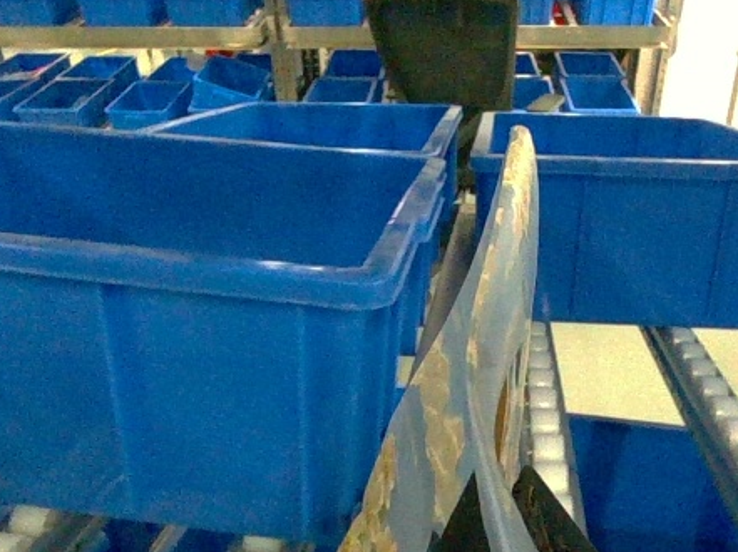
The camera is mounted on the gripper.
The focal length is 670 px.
Question: farther from camera: the surface at (665, 139) or the surface at (312, 541)? Reply in plain English.
Answer: It's the surface at (665, 139).

